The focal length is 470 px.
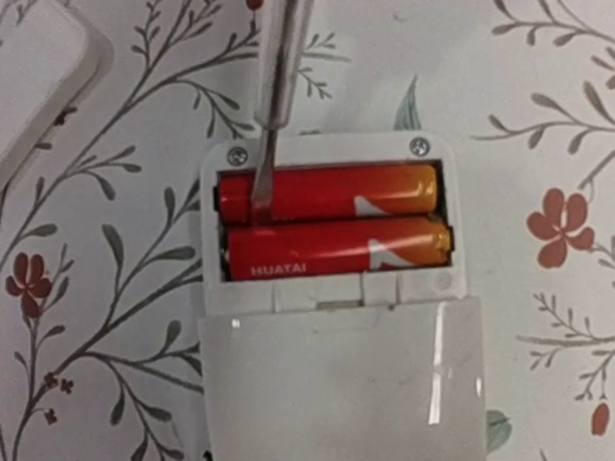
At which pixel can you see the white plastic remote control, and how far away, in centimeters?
(345,453), 8.1 centimeters

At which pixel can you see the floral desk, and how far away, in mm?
(610, 77), 103 mm

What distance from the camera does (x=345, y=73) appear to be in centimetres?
10.7

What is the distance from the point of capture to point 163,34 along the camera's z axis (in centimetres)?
11.1

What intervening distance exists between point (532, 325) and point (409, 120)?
0.055 meters

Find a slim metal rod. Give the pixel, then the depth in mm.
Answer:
(287, 35), 109 mm

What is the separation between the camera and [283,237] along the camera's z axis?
3.44 inches

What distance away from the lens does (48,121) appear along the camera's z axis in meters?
0.109

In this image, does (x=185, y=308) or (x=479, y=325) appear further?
(x=185, y=308)

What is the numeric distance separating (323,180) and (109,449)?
0.269ft

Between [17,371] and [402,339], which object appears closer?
[402,339]

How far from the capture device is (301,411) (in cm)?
8.2

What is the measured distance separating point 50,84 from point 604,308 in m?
0.150

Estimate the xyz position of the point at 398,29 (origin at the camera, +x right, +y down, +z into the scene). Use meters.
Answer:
(0.021, -0.049, 0.107)

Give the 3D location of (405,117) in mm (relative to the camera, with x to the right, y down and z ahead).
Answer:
(22, -26, 105)

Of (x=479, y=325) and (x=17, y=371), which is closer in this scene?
(x=479, y=325)

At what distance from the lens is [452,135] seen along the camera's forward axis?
0.340ft

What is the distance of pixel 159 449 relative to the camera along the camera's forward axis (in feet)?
0.330

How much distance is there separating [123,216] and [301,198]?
46 millimetres

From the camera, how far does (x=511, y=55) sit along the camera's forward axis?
10.5 centimetres
